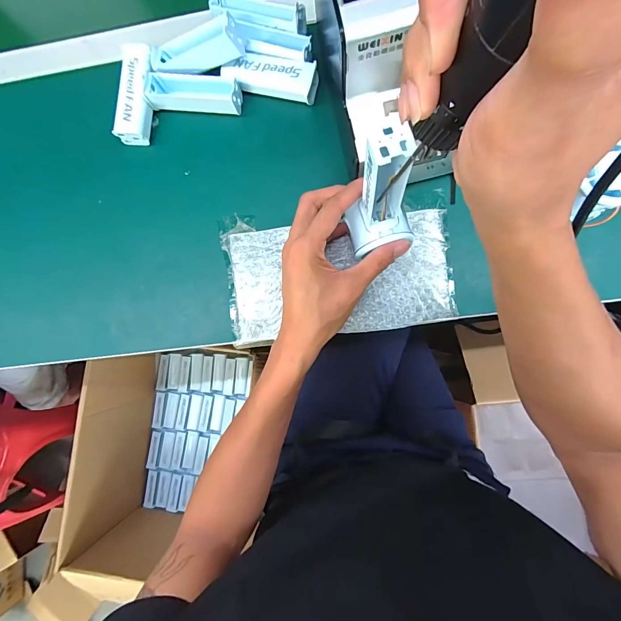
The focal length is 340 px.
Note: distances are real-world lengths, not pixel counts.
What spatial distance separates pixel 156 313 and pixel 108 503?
0.704m

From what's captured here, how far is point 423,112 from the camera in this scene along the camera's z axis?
0.136 m

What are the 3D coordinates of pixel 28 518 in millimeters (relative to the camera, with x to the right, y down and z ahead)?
(-757, 559, 924)

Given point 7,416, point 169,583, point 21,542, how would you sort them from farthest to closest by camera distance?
1. point 21,542
2. point 7,416
3. point 169,583

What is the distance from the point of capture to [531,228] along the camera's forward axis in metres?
0.149

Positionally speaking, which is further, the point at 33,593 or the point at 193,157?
the point at 33,593

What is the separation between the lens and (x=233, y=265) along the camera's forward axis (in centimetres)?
37.4

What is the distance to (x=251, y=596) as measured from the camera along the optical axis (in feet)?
0.810

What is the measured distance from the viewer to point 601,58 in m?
0.067

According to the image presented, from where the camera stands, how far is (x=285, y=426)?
1.158 feet

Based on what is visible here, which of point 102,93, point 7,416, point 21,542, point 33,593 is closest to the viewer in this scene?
point 102,93

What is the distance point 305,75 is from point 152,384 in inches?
34.41

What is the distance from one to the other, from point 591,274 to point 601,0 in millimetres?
373

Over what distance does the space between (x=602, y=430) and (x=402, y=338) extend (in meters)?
0.263

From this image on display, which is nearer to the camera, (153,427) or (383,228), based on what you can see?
(383,228)

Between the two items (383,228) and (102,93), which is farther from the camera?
(102,93)

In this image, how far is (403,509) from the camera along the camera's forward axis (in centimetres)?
32.2

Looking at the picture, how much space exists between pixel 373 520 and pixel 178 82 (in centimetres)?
49.0

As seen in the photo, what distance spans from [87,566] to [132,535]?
0.415 feet

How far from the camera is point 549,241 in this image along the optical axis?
156 millimetres

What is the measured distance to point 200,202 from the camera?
1.269ft

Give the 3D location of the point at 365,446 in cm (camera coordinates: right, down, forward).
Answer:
(7.5, 18.4, 46.7)

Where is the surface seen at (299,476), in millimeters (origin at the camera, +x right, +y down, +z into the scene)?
(-15, 213, 443)
